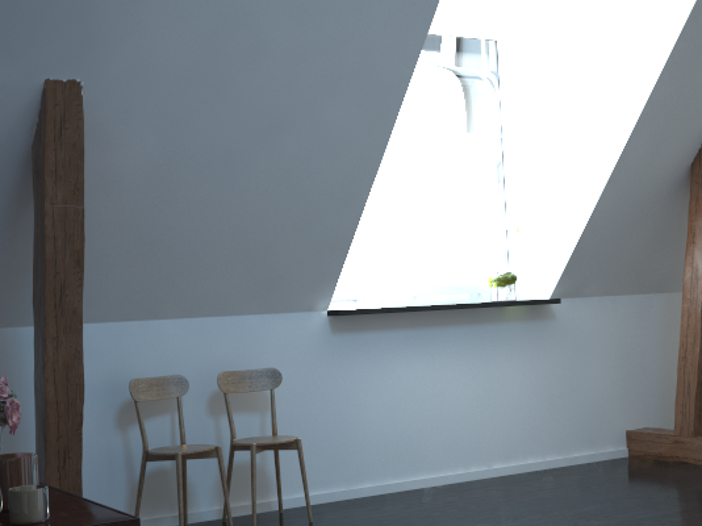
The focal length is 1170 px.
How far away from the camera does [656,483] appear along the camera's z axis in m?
5.79

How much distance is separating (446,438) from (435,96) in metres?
6.57

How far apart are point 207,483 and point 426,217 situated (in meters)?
17.4

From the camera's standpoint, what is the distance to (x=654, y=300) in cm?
698

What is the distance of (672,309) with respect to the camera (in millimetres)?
7059

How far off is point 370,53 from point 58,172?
140 centimetres

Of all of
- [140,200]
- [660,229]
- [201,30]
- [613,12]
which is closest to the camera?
[201,30]

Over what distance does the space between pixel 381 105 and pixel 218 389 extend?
154 centimetres

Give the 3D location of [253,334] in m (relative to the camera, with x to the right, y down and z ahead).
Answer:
(-0.47, 0.35, 5.62)

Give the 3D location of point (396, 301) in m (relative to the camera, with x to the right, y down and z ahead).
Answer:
(0.25, 0.21, 6.28)

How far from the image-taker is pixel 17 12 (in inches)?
165

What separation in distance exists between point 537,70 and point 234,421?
2.67m

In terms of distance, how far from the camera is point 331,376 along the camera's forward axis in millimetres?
5826

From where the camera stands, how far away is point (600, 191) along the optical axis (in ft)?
20.3

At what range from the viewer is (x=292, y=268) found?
5552mm

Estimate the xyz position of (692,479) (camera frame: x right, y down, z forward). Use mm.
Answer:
(1733, 1099, 5854)

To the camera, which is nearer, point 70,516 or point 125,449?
point 70,516

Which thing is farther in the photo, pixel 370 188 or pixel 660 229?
pixel 660 229

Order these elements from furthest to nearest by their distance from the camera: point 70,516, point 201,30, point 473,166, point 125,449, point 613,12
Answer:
point 473,166
point 613,12
point 125,449
point 201,30
point 70,516

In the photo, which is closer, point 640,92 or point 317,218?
point 317,218

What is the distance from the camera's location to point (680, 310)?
7.09 meters

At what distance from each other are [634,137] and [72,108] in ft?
9.74

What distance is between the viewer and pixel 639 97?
5931 mm
